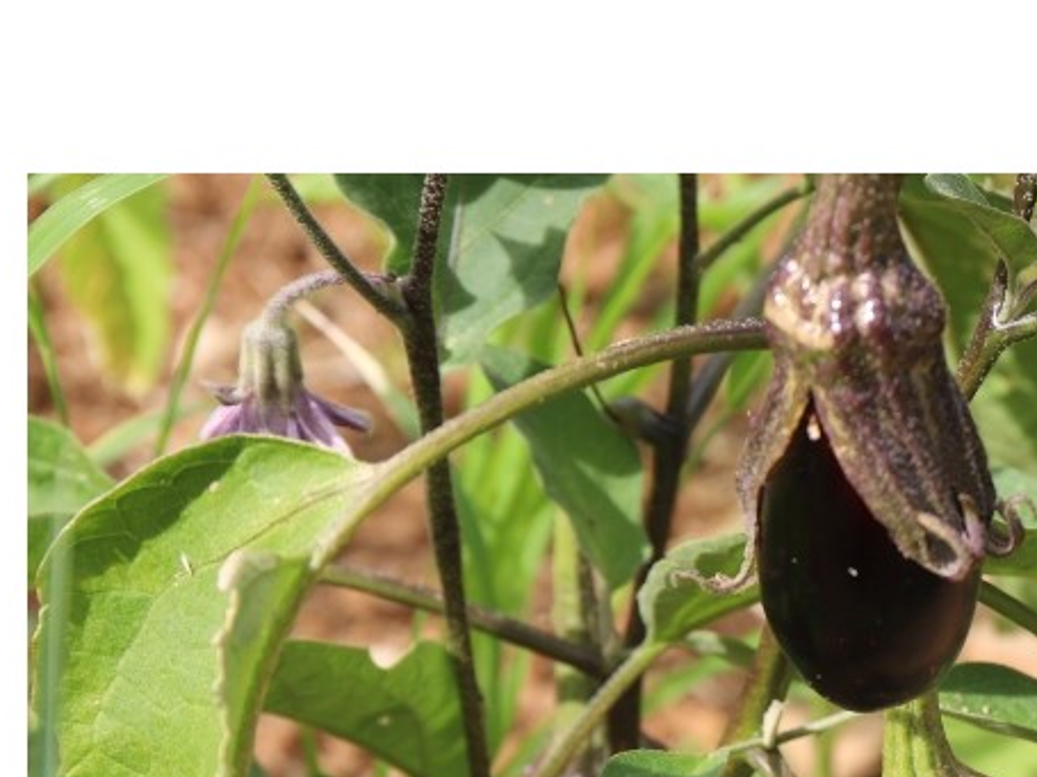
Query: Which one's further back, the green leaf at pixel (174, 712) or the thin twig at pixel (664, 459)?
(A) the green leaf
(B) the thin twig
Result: (B) the thin twig
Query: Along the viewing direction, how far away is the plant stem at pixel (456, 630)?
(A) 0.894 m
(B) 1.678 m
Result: (A) 0.894 m
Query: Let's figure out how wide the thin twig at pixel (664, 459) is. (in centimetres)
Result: 0.7 cm.
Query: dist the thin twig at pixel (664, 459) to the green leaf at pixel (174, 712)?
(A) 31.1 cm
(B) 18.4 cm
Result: (B) 18.4 cm
